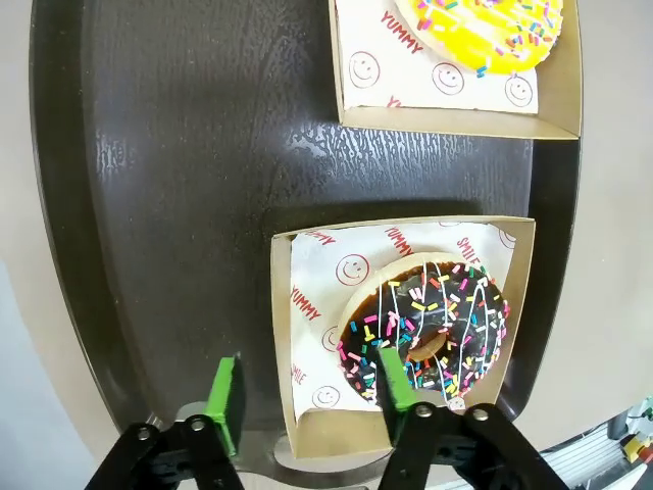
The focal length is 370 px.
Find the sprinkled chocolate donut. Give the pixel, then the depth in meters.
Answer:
(423, 328), 0.169 meters

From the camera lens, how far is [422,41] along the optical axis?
5.85 inches

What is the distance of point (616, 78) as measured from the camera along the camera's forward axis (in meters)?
0.183

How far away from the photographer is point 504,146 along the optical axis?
0.619 ft

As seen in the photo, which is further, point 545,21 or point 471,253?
point 471,253

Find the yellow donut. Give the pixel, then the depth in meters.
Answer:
[490,31], 0.128 meters

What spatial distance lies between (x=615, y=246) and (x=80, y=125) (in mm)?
375

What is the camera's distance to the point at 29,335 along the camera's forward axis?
197 millimetres

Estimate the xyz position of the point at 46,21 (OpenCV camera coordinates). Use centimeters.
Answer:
(-13.9, -11.7, 12.3)

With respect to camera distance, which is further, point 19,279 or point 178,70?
point 19,279

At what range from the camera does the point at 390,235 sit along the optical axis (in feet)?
0.623

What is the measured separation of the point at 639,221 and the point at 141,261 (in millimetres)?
368

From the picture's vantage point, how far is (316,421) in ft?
0.717

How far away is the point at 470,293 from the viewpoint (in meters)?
0.170

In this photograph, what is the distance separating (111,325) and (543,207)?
26.9cm

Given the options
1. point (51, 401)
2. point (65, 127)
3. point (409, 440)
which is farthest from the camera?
point (51, 401)

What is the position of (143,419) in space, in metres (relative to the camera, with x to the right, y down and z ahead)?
(-0.124, 0.116, 0.220)

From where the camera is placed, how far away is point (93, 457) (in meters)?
0.242

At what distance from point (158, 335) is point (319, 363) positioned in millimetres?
99
